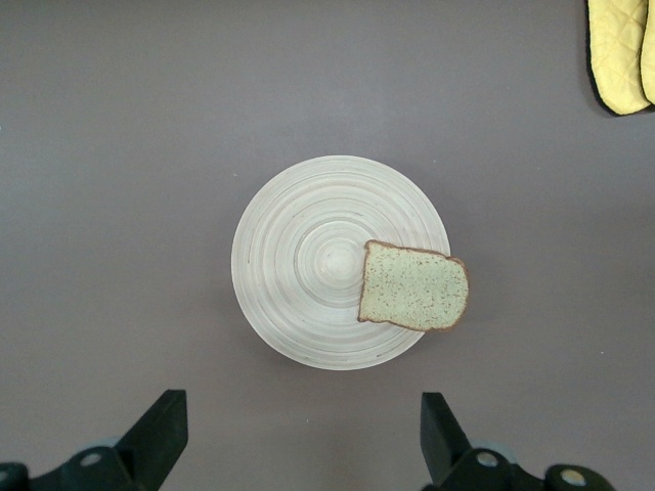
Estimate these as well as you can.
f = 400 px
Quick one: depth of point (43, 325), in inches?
23.4in
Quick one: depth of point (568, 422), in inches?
23.8in
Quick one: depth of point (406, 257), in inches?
20.9in
